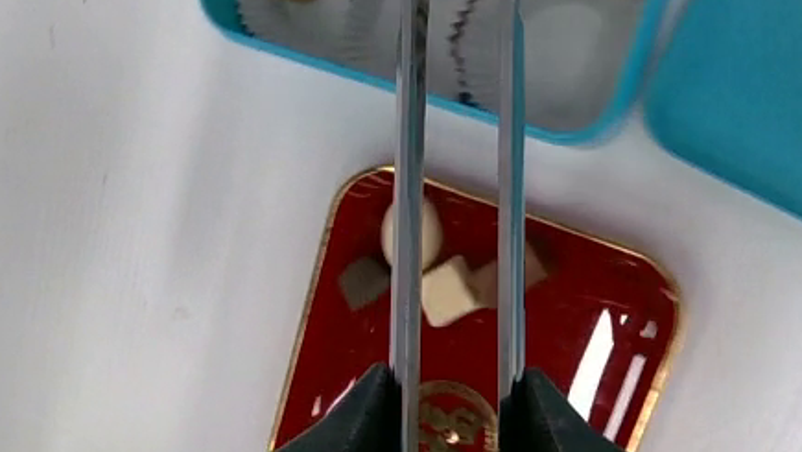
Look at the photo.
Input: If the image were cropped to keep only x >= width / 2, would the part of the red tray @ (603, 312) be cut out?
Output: no
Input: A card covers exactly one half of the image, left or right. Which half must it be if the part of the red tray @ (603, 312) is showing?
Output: left
